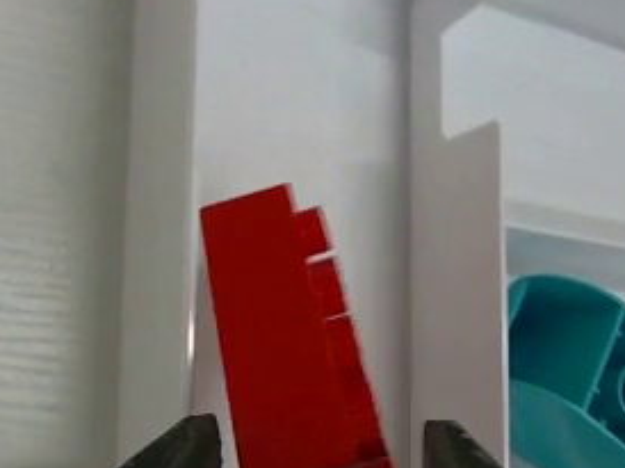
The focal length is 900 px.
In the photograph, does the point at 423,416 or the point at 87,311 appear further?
the point at 423,416

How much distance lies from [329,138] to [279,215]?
2.43 inches

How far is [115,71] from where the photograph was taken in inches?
8.34

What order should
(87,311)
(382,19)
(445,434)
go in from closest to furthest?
(445,434)
(87,311)
(382,19)

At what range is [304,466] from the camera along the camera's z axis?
0.143 m

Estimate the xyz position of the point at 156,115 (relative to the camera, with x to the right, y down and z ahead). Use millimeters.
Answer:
(-32, -24, 191)

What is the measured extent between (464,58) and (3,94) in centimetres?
12.5

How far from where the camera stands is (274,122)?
0.226 metres

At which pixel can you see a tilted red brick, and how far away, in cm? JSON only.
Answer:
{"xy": [293, 377], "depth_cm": 15.4}

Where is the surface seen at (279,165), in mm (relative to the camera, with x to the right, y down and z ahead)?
(-8, -16, 224)

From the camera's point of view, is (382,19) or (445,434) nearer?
(445,434)

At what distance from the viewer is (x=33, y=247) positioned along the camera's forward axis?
19.5 centimetres

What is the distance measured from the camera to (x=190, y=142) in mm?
171

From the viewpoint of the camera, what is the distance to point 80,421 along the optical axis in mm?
191

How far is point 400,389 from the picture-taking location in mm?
226

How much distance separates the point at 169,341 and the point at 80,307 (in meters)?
0.037

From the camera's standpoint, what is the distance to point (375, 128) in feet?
0.787
